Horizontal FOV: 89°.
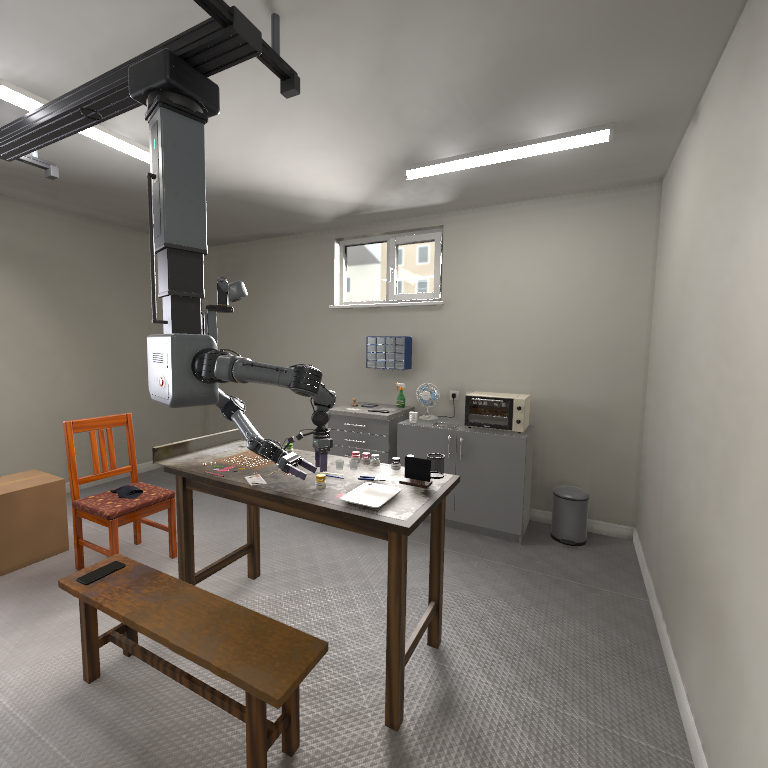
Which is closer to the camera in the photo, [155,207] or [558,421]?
[155,207]

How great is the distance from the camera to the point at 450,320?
11.349 feet

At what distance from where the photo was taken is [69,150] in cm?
243.3

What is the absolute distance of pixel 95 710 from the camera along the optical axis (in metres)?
1.501

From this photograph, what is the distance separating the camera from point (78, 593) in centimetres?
155.4

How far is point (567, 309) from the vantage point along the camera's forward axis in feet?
9.957

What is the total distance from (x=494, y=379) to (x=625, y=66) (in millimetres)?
2126

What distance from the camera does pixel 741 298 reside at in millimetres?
1221

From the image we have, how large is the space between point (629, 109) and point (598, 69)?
1.324ft

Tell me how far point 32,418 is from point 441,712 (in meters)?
3.936

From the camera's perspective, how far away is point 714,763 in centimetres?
120.7

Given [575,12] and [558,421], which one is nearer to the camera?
[575,12]

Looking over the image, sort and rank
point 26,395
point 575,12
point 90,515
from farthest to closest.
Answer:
point 26,395
point 90,515
point 575,12

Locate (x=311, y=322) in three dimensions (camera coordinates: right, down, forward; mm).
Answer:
(-768, -652, 4138)

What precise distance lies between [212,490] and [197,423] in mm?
3461

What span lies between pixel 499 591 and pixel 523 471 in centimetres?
82.9

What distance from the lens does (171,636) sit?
1.323 meters

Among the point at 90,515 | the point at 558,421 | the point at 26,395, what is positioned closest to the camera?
the point at 90,515

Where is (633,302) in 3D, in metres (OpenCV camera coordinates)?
(1.813, -0.592, 2.838)

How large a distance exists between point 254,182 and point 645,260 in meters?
2.877

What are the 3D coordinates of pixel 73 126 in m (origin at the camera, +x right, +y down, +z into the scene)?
(-1.432, -1.188, 1.802)

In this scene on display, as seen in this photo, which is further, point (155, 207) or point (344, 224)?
point (344, 224)

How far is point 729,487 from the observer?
122.4cm
